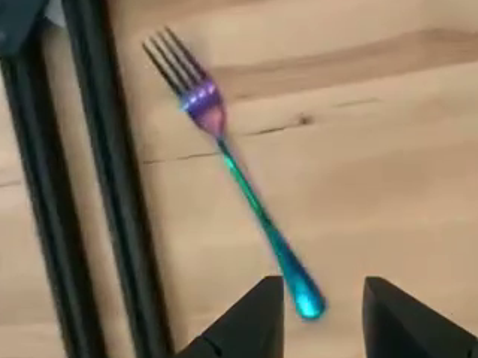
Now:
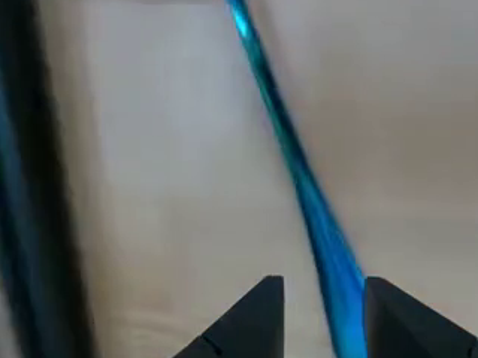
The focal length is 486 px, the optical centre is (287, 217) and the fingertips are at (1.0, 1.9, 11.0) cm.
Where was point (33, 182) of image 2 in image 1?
[142, 250]
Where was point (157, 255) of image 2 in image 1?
[202, 279]
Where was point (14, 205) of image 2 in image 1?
[133, 263]
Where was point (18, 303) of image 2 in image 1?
[137, 320]
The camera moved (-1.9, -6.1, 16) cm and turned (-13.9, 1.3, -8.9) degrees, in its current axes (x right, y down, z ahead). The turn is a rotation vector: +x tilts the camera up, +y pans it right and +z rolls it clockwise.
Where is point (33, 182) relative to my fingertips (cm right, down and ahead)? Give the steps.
Match in image 1: (142, 250)
Lens distortion: small
Corrected for the turn = (142, 250) rotated by (13.9, -1.3, 8.9) degrees = (133, 107)
Parallax in x = 133 - 33 = 100 px
Pixels from centre = 133 - 287 = -154 px
Depth = (focal length * move right - pixels from centre * move ahead) / parallax = (486 * (-1.9) - (-154) * 16) / 100 = (-923.4 - (-2464)) / 100 = 1540.6 / 100 = 15.4 cm
Right of the camera = (x - centre x) * depth / focal length = (33 - 287) * 15.4 / 486 = -8.0 cm
Down from the camera = (y - centre y) * depth / focal length = (182 - 217) * 15.4 / 486 = -1.1 cm
From the fingertips = (right, down, depth) - fingertips = (-8.0, -1.1, 15.4) - (1.0, 1.9, 11.0) = (-9.0, -3.0, 4.4) cm
Between the fingers? no
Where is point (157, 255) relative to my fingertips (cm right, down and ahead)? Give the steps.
Match in image 1: (202, 279)
Lens distortion: small
Corrected for the turn = (202, 279) rotated by (13.9, -1.3, 8.9) degrees = (191, 146)
Parallax in y = 146 - 255 = -109 px
Pixels from centre = 146 - 217 = -71 px
Depth = (focal length * move down - pixels from centre * move ahead) / parallax = (486 * (-6.1) - (-71) * 16) / (-109) = (-2964.6 - (-1136)) / (-109) = -1828.6 / (-109) = 16.8 cm
Right of the camera = (x - centre x) * depth / focal length = (157 - 287) * 16.8 / 486 = -4.5 cm
Down from the camera = (y - centre y) * depth / focal length = (255 - 217) * 16.8 / 486 = 1.3 cm
From the fingertips = (right, down, depth) - fingertips = (-4.5, 1.3, 16.8) - (1.0, 1.9, 11.0) = (-5.5, -0.6, 5.8) cm
Between the fingers? no
